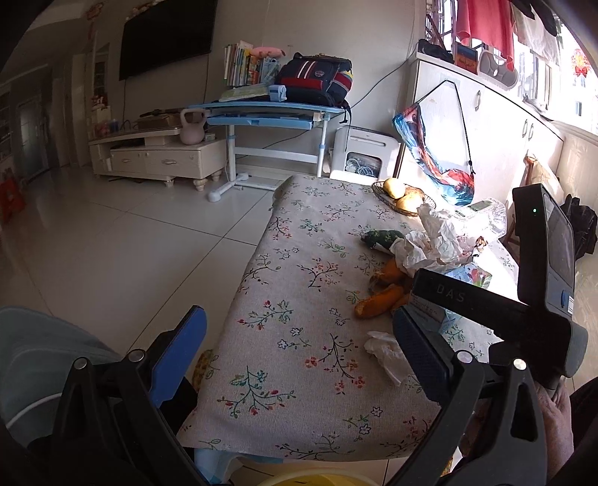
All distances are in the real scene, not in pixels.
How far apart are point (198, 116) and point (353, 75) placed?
3.319ft

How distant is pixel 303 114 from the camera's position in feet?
3.209

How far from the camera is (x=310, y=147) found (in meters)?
1.384

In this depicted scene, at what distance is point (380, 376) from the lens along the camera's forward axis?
0.538 feet

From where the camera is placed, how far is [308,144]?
138.1 cm

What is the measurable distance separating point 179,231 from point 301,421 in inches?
43.38

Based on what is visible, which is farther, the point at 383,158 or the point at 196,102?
the point at 196,102

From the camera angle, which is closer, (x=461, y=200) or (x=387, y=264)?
(x=387, y=264)

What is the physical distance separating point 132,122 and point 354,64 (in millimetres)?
2075

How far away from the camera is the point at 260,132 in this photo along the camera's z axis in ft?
4.717

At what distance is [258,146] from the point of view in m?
1.488

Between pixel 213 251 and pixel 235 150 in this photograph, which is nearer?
pixel 213 251

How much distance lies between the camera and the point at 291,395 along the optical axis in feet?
0.484

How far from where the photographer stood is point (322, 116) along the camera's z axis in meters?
0.969

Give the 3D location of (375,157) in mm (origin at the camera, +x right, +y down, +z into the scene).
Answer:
(429, -467, 1154)

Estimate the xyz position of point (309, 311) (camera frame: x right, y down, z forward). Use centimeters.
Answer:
(1.2, 6.8, 22.0)

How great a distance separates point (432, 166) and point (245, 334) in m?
1.222

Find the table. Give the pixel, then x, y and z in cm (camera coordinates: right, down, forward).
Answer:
[299,374], at (0.2, 10.6, 16.4)
